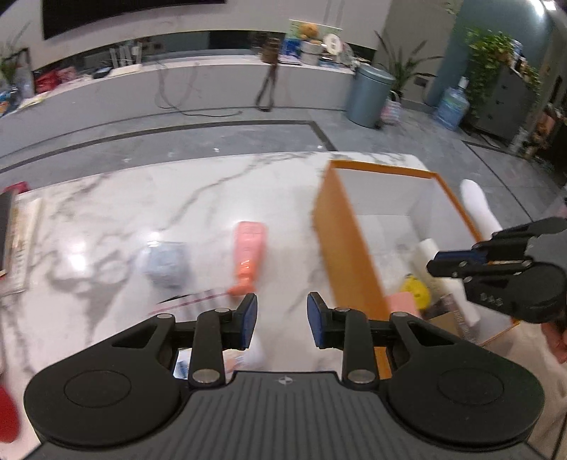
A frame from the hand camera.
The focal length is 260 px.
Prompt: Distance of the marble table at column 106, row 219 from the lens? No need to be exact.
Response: 376 millimeters

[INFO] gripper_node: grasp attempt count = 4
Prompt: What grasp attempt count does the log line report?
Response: 4 attempts.

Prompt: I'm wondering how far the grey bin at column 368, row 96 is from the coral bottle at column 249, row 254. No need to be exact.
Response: 1547 millimeters

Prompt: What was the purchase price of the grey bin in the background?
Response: The price of the bin cannot be determined from the photo.

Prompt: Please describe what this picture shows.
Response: A black gripper is positioned above a glossy marble-patterned table holding several small items and a box with objects inside, while another robotic gripper is visible at the right and a room with a grey bin and plants lies in the background.

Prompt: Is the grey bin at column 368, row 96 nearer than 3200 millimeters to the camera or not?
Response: yes

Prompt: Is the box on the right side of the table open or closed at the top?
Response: Open at the top.

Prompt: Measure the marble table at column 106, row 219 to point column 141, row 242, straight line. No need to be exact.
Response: 94 millimeters

